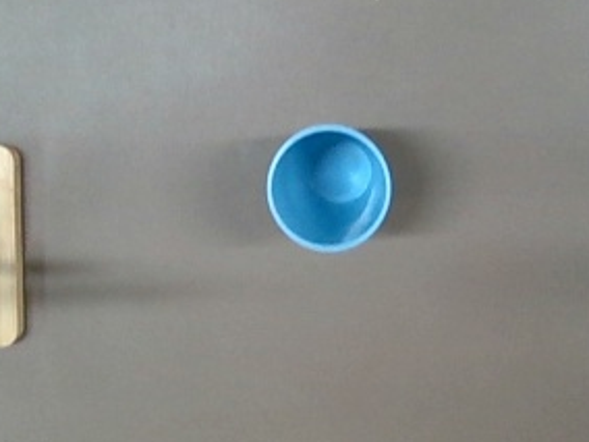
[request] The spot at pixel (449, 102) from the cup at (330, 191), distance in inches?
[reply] 4.4
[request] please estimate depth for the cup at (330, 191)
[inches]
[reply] 23.9
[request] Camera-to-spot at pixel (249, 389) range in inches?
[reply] 25.4
